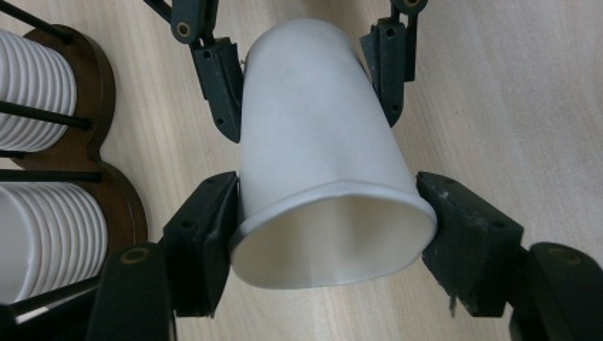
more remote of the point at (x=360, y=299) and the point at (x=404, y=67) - the point at (x=360, y=299)
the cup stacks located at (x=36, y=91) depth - 18cm
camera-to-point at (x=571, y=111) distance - 14cm
